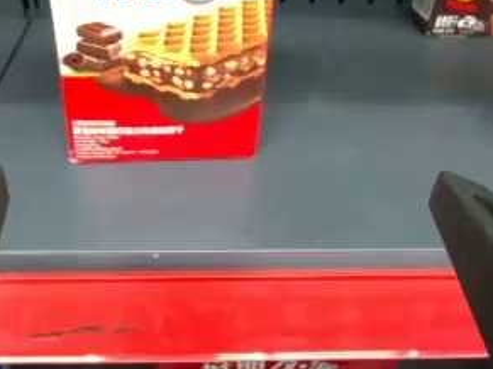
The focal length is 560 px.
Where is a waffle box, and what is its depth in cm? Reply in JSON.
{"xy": [160, 26], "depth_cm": 24.5}
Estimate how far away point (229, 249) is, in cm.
24.0
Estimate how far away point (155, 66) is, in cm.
25.8
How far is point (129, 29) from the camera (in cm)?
24.5
